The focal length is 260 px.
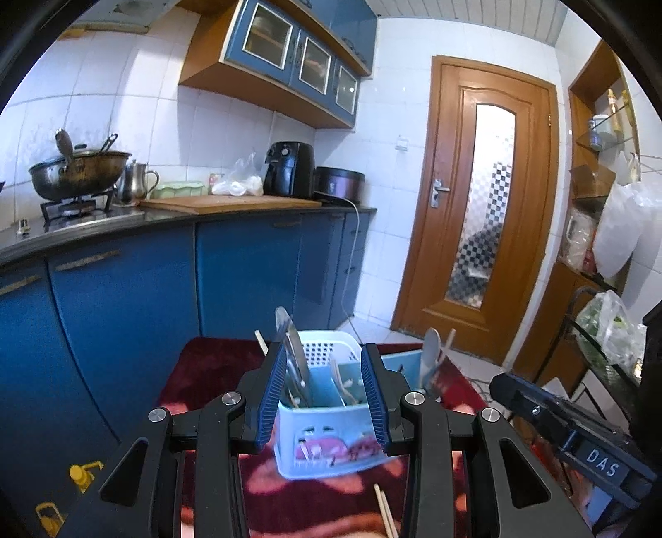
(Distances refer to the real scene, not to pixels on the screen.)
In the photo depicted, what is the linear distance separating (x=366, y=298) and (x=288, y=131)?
1242 millimetres

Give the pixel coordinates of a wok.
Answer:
[78,173]

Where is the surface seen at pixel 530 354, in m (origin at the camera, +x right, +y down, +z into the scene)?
(1.161, 0.406, 1.061)

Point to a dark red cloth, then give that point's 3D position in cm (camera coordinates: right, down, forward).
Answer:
(206,368), at (-21.1, 15.1, 40.1)

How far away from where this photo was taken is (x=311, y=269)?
113.7cm

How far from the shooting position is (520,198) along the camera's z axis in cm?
111.4

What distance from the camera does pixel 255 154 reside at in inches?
40.97

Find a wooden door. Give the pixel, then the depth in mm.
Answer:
[483,231], 1298 mm

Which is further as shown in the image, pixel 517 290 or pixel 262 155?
pixel 517 290

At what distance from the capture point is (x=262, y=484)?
0.730 feet

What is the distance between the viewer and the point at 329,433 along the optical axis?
21.4 cm

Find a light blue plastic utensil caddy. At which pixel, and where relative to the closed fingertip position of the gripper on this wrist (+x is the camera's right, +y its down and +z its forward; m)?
(331,446), offset (0.006, 0.131, 0.091)

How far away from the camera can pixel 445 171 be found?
51.35 inches

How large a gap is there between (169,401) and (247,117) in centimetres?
131.8

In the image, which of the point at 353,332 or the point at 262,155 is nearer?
the point at 262,155

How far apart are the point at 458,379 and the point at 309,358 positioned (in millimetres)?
310

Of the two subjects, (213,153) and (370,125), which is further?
(370,125)

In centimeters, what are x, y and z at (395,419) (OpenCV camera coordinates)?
(2.3, 4.4, 7.2)

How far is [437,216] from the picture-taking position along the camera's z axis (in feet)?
4.610

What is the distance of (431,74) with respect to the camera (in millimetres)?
1121

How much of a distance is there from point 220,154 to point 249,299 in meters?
0.756
